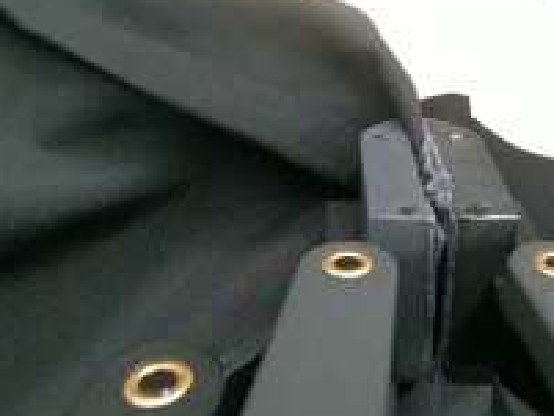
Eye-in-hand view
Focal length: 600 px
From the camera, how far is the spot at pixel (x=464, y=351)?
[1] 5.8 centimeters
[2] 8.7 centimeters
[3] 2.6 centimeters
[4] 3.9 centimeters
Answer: 2
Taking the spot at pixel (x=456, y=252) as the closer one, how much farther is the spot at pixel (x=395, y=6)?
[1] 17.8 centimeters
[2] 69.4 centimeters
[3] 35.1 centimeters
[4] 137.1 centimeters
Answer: 1
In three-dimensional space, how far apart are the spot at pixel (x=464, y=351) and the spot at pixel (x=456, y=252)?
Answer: 1.6 centimeters
